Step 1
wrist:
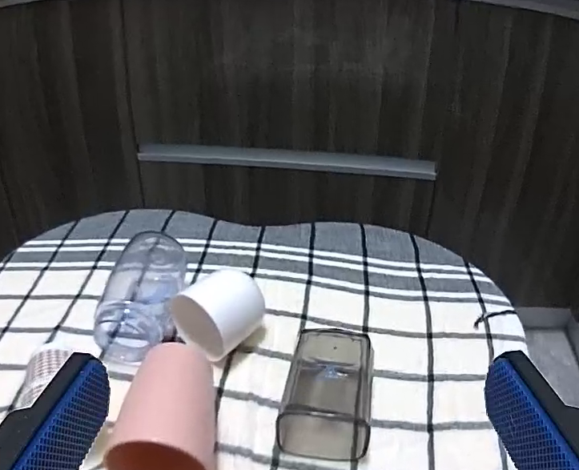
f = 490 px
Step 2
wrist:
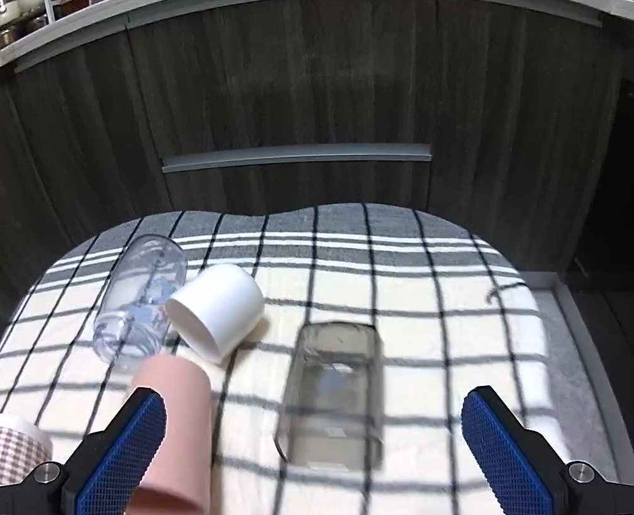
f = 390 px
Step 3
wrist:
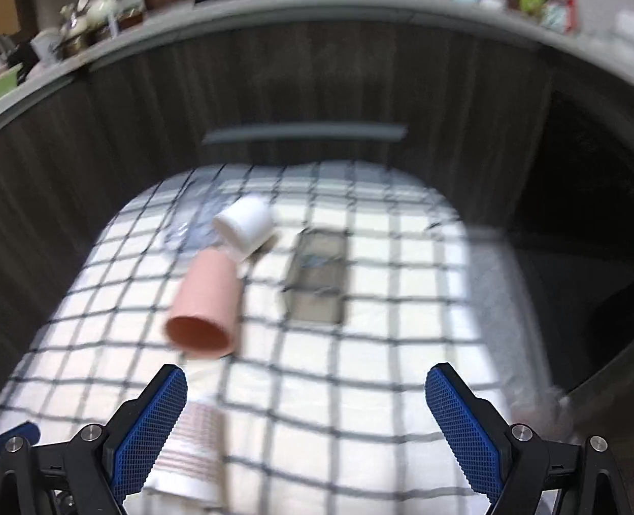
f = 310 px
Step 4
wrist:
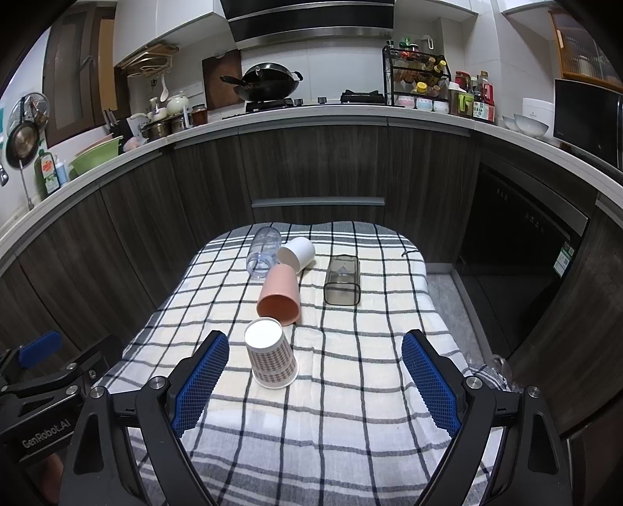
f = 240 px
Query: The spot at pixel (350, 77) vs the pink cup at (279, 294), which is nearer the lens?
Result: pink cup at (279, 294)
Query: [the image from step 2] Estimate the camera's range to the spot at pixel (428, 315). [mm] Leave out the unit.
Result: 342
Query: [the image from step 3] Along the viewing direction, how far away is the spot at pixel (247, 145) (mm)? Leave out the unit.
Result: 888
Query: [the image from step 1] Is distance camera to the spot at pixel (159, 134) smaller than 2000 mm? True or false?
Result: true
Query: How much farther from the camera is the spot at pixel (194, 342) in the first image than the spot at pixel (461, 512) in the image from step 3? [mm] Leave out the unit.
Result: 269
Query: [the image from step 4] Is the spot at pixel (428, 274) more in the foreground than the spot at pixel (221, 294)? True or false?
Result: false
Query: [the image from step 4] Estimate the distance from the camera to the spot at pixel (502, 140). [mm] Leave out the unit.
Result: 556
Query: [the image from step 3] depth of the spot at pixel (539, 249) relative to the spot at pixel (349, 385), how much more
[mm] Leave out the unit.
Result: 454
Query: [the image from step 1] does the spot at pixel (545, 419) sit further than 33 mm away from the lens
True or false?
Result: true
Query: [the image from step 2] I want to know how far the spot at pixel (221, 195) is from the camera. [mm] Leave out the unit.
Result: 861
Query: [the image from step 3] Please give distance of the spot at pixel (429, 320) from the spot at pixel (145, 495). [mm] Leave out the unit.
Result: 350
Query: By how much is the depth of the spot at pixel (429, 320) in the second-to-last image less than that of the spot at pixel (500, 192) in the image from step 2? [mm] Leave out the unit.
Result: 480
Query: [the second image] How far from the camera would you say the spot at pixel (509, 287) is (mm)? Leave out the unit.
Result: 360
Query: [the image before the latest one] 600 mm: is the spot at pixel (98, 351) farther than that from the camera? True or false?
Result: false
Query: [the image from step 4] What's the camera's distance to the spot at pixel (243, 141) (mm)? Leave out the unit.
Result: 860
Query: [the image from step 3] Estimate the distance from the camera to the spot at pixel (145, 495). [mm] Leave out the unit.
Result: 197
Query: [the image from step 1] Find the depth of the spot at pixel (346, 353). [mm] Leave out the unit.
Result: 439
